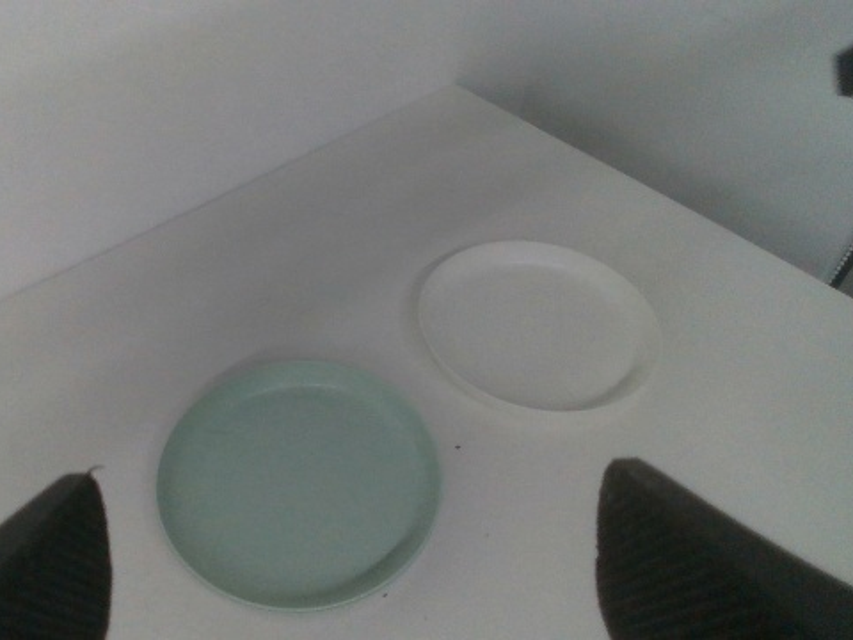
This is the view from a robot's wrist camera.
Operator: Say whether the arm needs to shift left or right to align with the green bowl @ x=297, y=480.
(A) right
(B) left
Robot: (B)
Operator: How far in the gripper's pointing direction does the green bowl lie beyond the fingertips?
(A) 120 cm
(B) 66 cm
(C) 37 cm
Robot: (C)
